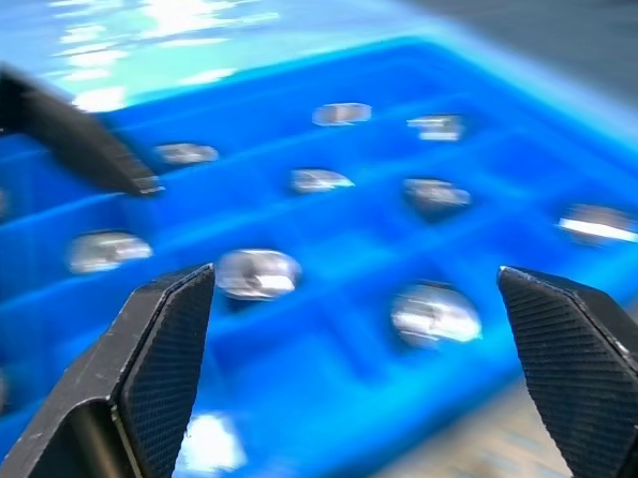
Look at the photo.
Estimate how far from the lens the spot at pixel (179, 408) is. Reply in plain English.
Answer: Along the camera's viewing axis, the spot at pixel (179, 408) is 7.5 cm out.
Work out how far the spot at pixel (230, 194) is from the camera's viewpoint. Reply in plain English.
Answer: Relative to the camera, the spot at pixel (230, 194) sits at a depth of 22.3 cm.
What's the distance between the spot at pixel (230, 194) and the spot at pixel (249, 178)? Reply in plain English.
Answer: The distance separating the spot at pixel (230, 194) and the spot at pixel (249, 178) is roughly 1.4 cm.
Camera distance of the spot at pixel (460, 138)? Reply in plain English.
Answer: The spot at pixel (460, 138) sits 25.8 cm from the camera.
